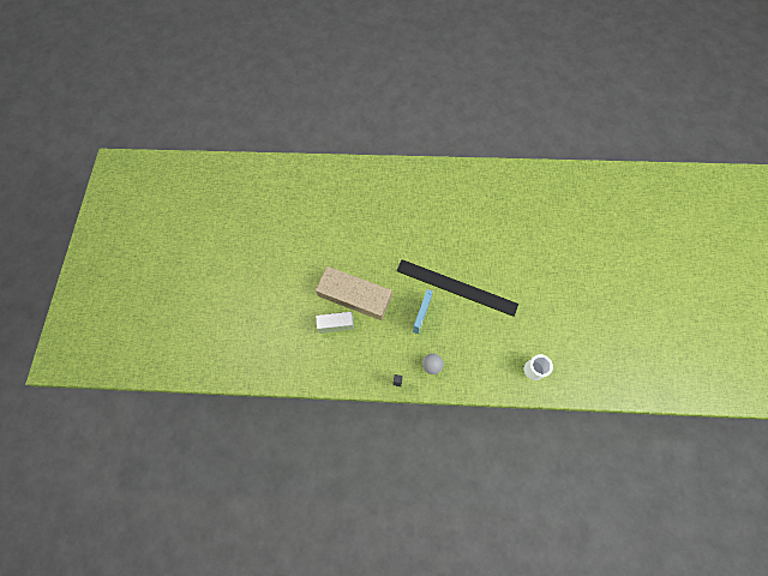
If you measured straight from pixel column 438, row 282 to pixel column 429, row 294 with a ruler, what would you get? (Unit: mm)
Approx. 67 mm.
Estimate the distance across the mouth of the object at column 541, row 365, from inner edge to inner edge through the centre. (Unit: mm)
Approx. 32 mm.
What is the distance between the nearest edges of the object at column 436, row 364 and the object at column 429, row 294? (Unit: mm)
Approx. 48 mm.
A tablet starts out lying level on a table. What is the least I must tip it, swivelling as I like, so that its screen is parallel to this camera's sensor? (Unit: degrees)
Approx. 20 degrees.
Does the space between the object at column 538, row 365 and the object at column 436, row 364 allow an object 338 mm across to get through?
No.
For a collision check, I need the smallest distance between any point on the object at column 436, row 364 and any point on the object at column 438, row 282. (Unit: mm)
Approx. 137 mm.
